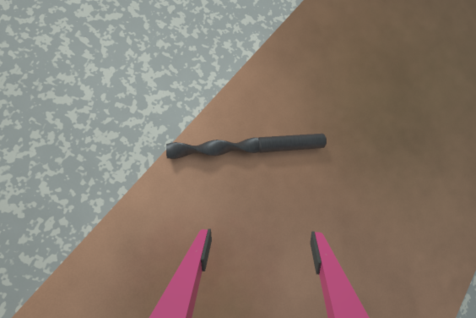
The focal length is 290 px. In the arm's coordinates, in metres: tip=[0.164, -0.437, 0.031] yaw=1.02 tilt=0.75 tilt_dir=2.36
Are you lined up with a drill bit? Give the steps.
Drill bit: pixel (249, 145)
Going straight down, the gripper lands at: (238, 231)
Gap right in the image ~ 0.004 m
Gap up in the image ~ 0.059 m
Image right, in the arm's axes = (cos(yaw), sin(yaw)) = (cos(1.02), sin(1.02)) = (0.523, 0.852)
Image up, in the arm's axes = (-sin(yaw), cos(yaw)) = (-0.852, 0.523)
Move = gap right * image right + gap up * image up = 0.004 * (0.523, 0.852) + 0.059 * (-0.852, 0.523) = (-0.048, 0.034) m
Goal = tip + move = (0.164, -0.437) + (-0.048, 0.034) = (0.116, -0.403) m
Distance to move = sqrt((-0.048)**2 + 0.034**2) = 0.059 m
Lined up (within 0.02 m)? 0.059 >= 0.02, so no
